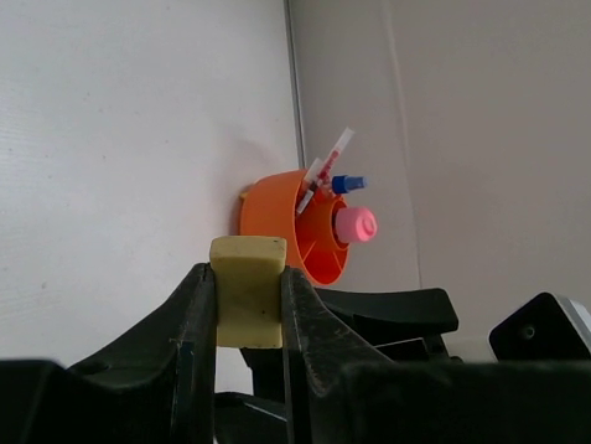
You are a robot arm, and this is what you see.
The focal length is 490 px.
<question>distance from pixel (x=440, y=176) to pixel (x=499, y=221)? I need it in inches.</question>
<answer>~4.2in</answer>
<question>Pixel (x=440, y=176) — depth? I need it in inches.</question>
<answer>~29.5in</answer>
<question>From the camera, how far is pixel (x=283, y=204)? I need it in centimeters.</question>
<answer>~56.0cm</answer>
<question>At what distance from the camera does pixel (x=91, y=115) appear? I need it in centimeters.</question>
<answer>~43.1cm</answer>
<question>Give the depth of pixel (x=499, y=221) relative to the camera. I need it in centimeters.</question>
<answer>~71.1cm</answer>
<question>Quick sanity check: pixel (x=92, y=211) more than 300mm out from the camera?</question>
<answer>yes</answer>
